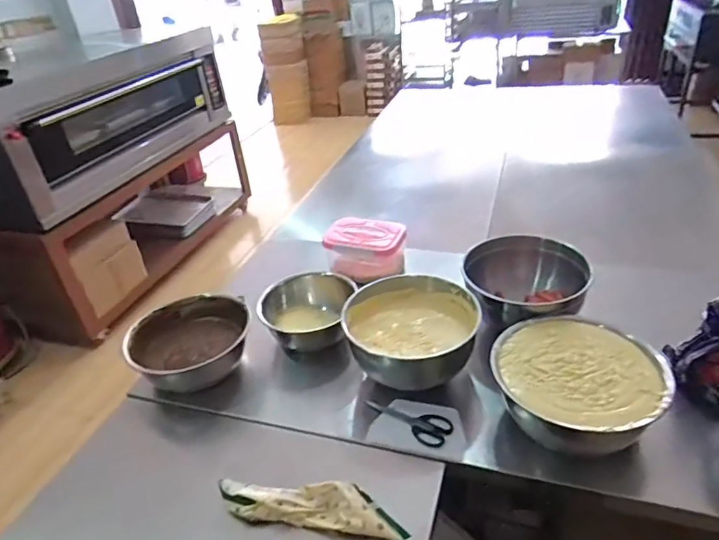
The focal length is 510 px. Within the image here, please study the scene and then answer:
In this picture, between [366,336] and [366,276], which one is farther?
[366,276]

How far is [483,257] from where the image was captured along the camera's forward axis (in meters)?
1.299

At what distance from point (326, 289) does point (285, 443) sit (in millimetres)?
407

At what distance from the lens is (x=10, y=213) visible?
228.8cm

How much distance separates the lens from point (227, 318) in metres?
1.278

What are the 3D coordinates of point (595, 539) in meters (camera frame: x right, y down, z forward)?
(0.556, 0.635, 1.191)

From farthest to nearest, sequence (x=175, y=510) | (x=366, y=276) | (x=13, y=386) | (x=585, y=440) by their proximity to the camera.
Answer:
(x=13, y=386), (x=366, y=276), (x=175, y=510), (x=585, y=440)

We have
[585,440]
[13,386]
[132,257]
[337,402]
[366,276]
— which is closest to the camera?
[585,440]

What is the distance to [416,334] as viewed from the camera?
1116 millimetres

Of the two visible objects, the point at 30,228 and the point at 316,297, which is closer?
the point at 316,297

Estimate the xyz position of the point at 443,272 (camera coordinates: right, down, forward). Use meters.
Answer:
(0.217, 0.006, 1.311)

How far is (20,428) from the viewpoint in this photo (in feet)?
6.543

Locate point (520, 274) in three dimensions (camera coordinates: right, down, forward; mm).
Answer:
(408, 12, 1281)

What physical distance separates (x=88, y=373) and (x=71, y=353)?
0.379m

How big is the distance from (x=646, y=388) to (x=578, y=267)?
0.380m

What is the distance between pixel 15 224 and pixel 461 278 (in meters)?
2.093

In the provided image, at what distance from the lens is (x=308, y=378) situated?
121.7cm

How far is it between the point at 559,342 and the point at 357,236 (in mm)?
651

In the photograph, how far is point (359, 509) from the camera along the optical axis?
0.846 meters

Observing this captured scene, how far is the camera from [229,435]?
1.100 m

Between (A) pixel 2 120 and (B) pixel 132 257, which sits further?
(B) pixel 132 257

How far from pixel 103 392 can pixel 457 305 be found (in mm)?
1636

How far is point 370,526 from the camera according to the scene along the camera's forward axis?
0.834 metres
